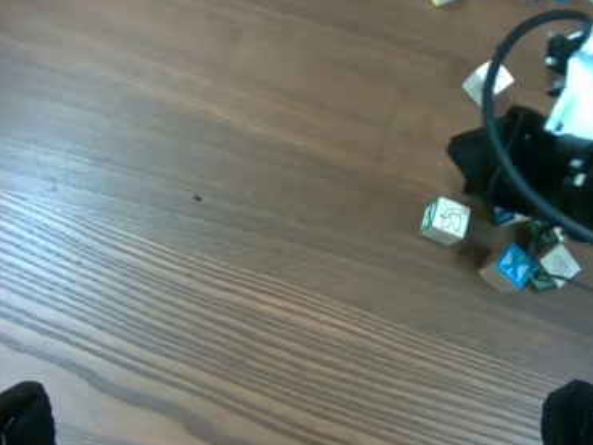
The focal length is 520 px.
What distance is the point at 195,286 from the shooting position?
426 millimetres

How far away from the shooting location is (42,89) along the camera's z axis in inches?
17.76

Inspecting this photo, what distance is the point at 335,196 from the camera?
466 mm

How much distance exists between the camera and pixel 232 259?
43.6cm

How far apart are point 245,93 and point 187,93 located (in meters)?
0.05

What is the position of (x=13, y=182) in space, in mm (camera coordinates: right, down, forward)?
(-228, -32, 425)

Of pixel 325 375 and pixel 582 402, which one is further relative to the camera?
pixel 325 375

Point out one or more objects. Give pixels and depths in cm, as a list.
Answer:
- alphabet block [518, 265]: 44.3 cm

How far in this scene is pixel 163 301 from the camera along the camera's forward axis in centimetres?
41.8

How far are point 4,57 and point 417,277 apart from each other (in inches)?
15.98

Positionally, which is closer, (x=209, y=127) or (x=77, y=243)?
(x=77, y=243)

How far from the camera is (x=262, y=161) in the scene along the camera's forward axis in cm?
46.5

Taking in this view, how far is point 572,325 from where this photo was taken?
0.47 metres

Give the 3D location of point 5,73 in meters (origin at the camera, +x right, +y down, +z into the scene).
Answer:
(-0.248, -0.128, 0.450)

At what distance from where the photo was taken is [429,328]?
0.45 m

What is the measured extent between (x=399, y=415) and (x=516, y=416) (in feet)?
0.34

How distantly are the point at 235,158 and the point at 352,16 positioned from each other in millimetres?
196

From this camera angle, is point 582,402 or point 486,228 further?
point 486,228
